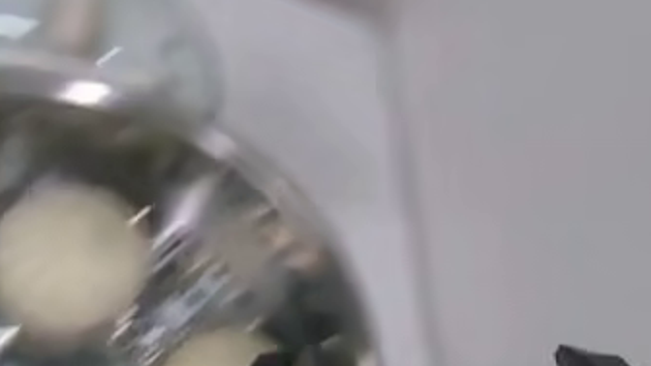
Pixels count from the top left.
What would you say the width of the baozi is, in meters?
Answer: 0.075 m
